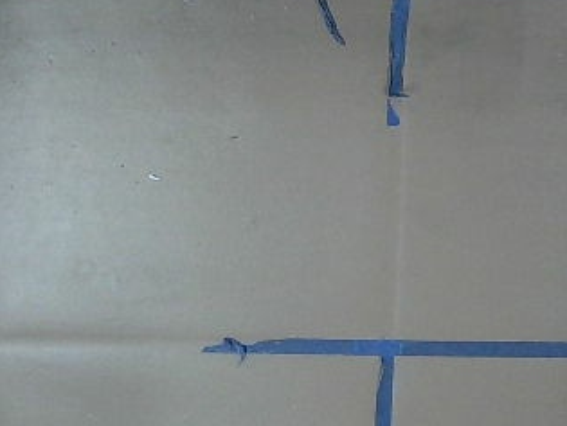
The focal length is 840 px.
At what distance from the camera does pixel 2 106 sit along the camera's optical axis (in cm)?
48.7

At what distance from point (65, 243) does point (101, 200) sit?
3.5cm

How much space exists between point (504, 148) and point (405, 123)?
0.06 meters

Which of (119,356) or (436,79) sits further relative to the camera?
(119,356)

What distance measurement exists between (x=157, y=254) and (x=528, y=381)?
240 mm

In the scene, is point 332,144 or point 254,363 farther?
point 254,363

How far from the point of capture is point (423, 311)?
1.665 feet

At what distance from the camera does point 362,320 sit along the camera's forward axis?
0.51 meters

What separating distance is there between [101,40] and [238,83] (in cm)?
8.1

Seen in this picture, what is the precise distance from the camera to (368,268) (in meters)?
0.50

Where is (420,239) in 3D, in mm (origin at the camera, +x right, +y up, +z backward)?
(81, -16, -496)

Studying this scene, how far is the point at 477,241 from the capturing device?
49.5cm

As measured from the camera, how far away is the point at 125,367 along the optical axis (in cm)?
52.6

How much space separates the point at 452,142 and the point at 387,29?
0.248 feet

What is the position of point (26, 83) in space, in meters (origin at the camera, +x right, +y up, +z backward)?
(-0.147, 0.074, -0.483)

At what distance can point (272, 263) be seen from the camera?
0.50 metres

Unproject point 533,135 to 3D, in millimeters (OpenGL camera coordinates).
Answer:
(144, 45, -477)

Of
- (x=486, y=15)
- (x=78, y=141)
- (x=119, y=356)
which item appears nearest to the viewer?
(x=486, y=15)

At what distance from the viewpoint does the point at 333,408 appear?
52.7 cm

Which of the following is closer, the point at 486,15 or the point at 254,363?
the point at 486,15

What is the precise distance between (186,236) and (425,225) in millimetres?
142

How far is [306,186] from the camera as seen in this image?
491mm

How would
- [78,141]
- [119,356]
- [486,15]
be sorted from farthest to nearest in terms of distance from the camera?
[119,356]
[78,141]
[486,15]
